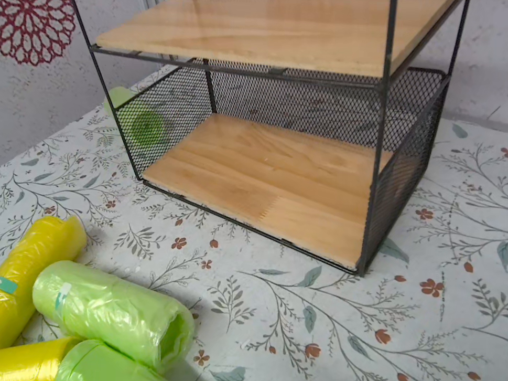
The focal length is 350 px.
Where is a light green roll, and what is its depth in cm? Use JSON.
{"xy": [104, 307], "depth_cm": 27.8}
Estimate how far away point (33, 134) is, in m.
0.69
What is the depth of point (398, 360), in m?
0.26
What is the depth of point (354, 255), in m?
0.31
